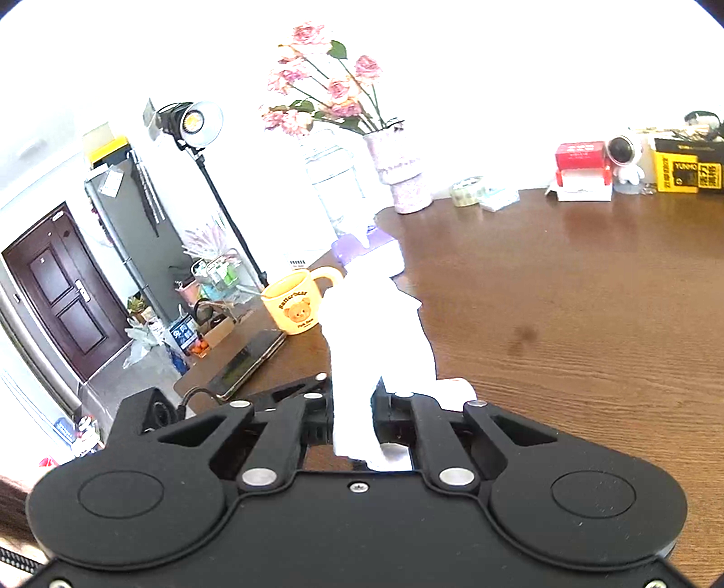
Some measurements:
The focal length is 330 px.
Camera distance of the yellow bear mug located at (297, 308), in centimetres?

53.5

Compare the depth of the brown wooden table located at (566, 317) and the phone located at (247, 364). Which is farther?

phone

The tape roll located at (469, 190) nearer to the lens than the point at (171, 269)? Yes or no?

Yes.

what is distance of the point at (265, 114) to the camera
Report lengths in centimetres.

77.6

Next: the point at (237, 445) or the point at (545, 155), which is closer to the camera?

point at (237, 445)

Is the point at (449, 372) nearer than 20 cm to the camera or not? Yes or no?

No.

